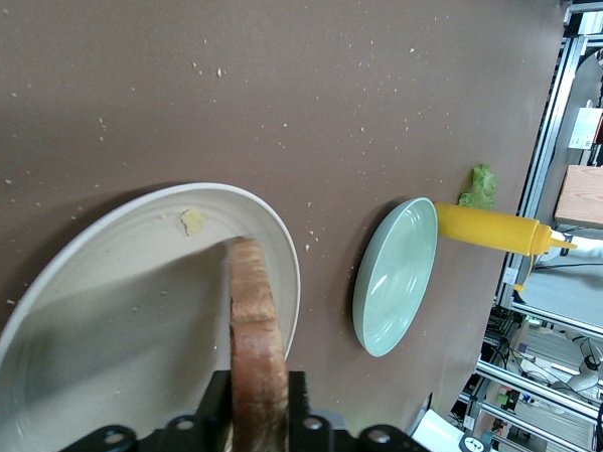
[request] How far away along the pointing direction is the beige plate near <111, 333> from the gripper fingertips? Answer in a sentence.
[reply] Along where the gripper points, the separation between its tips and the beige plate near <111, 333> is 3.7 cm.
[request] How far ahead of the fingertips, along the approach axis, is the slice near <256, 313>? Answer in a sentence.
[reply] Along the tool axis, the slice near <256, 313> sits beyond the tool tip by 1.3 cm.
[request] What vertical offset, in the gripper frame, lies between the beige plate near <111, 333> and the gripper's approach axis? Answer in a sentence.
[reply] In the gripper's frame, the beige plate near <111, 333> sits relative to its pointing line, up or down, at 1.4 cm up.
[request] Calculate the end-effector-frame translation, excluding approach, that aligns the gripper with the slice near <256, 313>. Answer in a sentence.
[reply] Lining up the fingers on the slice near <256, 313> means moving them 0.2 cm to the left and 3.1 cm up.
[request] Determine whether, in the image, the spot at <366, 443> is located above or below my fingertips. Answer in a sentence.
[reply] The spot at <366, 443> appears below the fingertips in the image.
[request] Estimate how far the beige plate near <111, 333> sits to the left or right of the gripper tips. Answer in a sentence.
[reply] The arm's lateral step to align the jaws with the beige plate near <111, 333> is 7.9 cm to the left.
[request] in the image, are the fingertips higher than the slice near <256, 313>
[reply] No.
